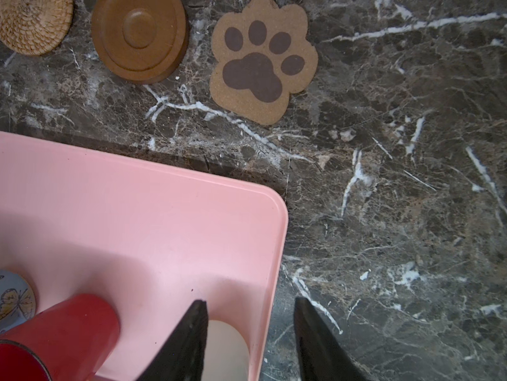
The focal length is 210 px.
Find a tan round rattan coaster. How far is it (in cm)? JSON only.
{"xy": [30, 24], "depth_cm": 24.9}
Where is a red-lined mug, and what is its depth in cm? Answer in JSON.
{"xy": [62, 344], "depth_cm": 19.6}
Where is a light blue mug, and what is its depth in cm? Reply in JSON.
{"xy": [3, 300], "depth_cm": 23.7}
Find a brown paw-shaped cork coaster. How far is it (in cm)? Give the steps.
Pixel: (266, 57)
Edge pixels: (217, 60), (316, 64)
Apparent size = √((316 - 217)² + (64 - 60)²) = 99 px
Real size ≈ 10.7 cm
Depth = focal length × real size / apparent size = 210 × 10.7 / 99 = 22.7 cm
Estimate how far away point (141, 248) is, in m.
0.26
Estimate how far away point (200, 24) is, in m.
0.24
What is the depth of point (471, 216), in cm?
22.7
